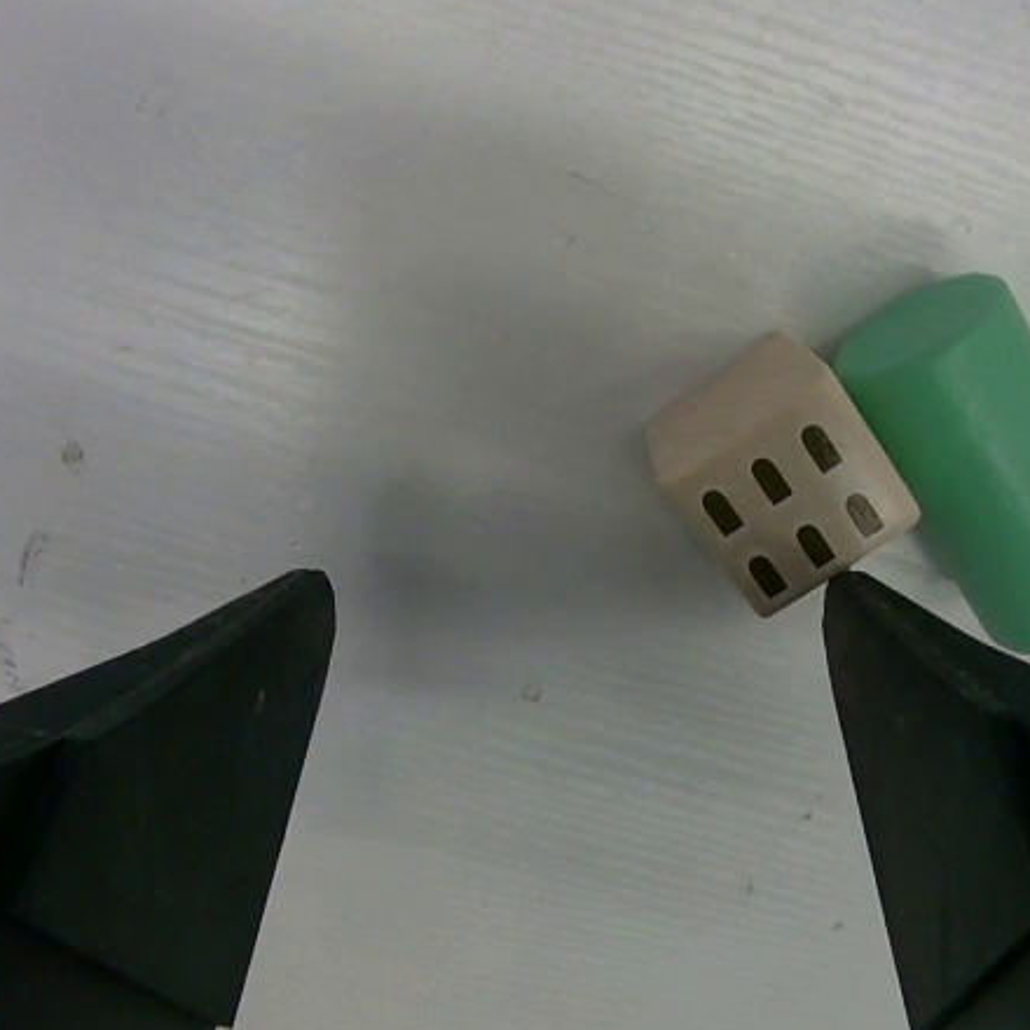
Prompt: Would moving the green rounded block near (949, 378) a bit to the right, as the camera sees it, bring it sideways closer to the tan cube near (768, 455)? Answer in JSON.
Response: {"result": "no"}

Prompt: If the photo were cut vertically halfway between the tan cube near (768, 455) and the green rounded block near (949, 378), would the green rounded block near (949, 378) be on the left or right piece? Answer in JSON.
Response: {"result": "right"}

